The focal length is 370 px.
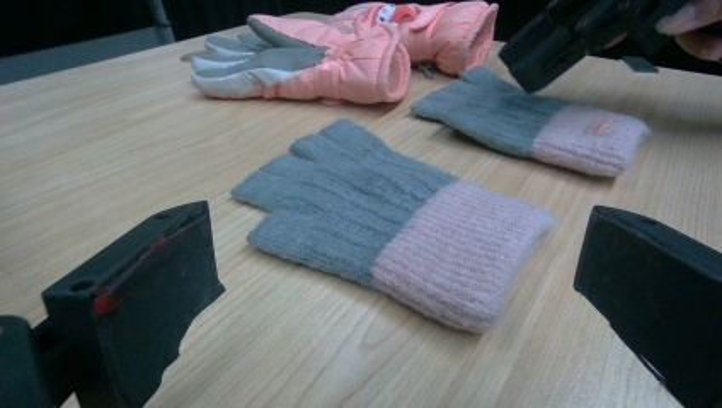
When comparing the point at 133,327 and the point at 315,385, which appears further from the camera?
the point at 315,385

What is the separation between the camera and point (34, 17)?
4.062 ft

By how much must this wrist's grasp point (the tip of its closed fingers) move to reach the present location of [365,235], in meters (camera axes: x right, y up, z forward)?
(-0.008, -0.007, 0.056)

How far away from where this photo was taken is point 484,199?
0.589 ft

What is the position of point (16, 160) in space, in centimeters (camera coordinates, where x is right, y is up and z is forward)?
(-24.0, 3.1, 25.6)

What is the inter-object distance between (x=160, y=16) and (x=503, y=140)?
166.3 centimetres

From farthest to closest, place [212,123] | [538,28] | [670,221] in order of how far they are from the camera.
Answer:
1. [212,123]
2. [538,28]
3. [670,221]

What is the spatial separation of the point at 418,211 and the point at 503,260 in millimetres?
47

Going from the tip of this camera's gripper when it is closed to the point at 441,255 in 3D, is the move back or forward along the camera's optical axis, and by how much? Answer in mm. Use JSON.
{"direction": "forward", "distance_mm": 40}

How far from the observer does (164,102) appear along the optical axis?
1.090 ft

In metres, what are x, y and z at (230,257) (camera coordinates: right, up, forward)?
(-0.063, -0.026, 0.177)

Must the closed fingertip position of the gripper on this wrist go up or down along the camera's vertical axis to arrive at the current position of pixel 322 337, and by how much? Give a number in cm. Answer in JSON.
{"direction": "down", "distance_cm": 4.4}

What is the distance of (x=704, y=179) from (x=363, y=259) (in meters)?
0.22

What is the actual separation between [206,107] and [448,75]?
23.0 cm

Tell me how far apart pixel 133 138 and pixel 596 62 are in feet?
1.51

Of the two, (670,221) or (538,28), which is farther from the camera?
(538,28)

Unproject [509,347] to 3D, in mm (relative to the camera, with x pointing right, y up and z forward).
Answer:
(56, -54, 138)

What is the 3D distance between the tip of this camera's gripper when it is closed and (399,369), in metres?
0.06

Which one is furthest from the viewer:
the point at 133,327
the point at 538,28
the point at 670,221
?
the point at 538,28

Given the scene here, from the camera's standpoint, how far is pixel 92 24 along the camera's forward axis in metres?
1.35

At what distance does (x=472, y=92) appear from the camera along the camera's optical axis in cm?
30.2

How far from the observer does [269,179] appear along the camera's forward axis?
0.703 ft

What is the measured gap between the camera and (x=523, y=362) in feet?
0.44

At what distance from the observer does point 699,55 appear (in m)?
0.24

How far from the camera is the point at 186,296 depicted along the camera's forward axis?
0.08 metres

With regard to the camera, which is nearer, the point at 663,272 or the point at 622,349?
the point at 663,272

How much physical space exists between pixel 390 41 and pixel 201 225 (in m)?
0.26
